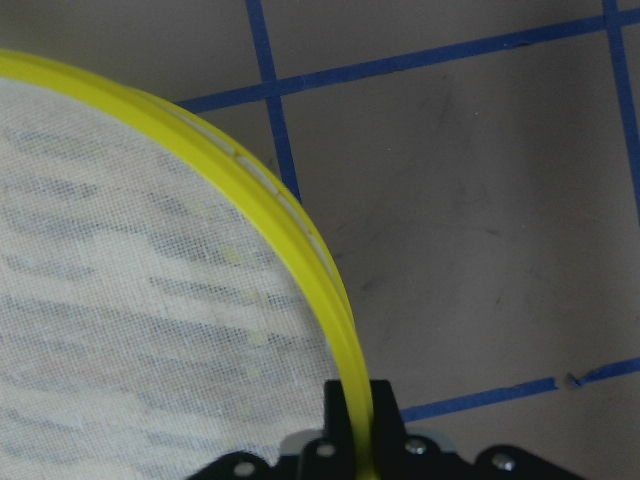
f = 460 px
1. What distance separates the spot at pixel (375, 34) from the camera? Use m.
0.306 m
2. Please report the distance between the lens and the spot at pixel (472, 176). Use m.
0.315 m
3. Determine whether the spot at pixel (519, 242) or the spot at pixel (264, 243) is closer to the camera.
The spot at pixel (264, 243)
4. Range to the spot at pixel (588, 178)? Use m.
0.317 m
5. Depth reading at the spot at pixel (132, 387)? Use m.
0.169 m
